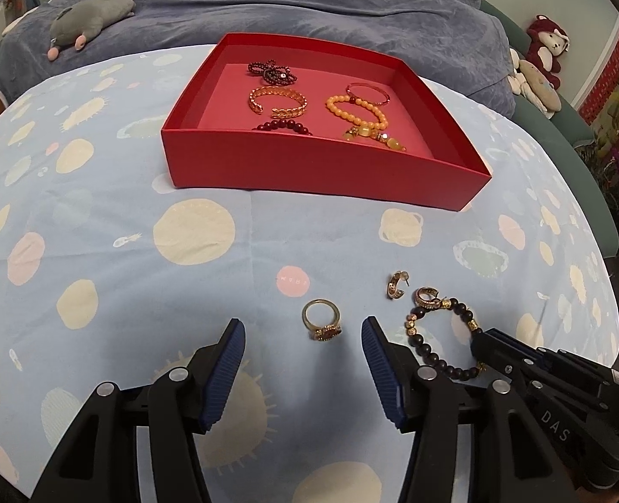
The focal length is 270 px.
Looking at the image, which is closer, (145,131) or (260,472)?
(260,472)

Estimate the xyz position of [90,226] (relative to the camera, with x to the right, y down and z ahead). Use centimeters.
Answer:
(-15.3, -1.8, 13.8)

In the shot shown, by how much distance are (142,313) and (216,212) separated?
0.259 ft

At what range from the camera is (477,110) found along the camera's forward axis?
0.401m

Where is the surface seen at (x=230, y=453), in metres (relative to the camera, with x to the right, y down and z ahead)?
(-0.038, 0.100, 0.099)

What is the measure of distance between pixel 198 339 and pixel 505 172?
407 mm

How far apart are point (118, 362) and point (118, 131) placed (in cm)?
20.9

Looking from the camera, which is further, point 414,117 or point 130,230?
point 414,117

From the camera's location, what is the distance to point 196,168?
153mm

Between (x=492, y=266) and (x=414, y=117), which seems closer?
(x=492, y=266)

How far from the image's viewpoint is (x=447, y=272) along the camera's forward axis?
179mm

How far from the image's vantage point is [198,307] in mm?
133

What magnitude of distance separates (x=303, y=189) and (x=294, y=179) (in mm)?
12

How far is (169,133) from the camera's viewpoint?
125mm

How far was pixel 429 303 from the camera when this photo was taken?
0.520 feet

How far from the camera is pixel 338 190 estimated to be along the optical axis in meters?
0.184

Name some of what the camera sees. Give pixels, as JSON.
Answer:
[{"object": "dark red bracelet", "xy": [286, 125]}, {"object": "stiff ring", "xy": [321, 320]}]

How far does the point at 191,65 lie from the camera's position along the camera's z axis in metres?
0.269
